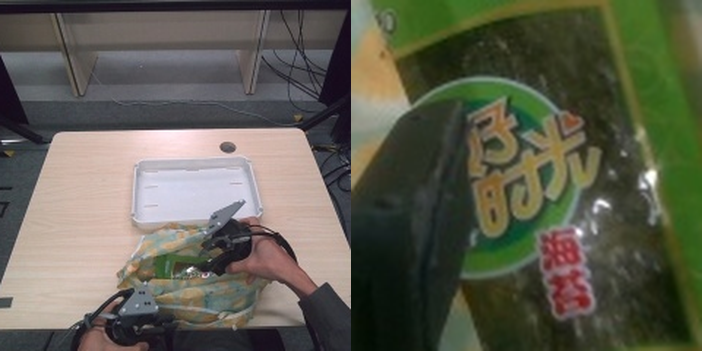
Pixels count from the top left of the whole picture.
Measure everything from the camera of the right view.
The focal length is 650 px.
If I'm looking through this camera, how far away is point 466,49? 6.9 inches
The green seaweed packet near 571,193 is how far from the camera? 6.5 inches
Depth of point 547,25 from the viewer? 6.8 inches
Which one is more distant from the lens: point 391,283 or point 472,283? point 472,283
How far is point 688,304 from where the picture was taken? 6.3 inches
